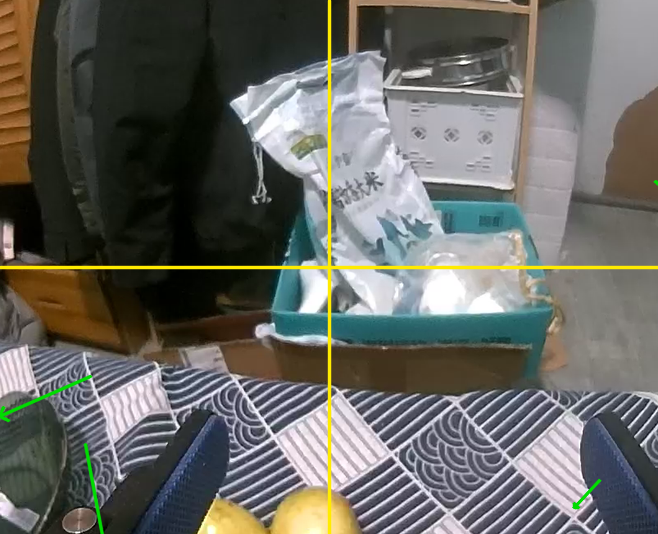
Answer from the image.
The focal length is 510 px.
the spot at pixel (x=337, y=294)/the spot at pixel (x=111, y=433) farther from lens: spot at pixel (x=337, y=294)
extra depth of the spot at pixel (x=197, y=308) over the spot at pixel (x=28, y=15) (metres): 0.34
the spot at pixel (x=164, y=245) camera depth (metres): 0.75
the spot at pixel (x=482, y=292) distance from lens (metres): 0.62
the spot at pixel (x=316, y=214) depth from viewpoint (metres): 0.66
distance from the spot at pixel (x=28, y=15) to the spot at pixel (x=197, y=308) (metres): 0.67
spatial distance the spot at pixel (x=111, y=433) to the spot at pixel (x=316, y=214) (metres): 0.37
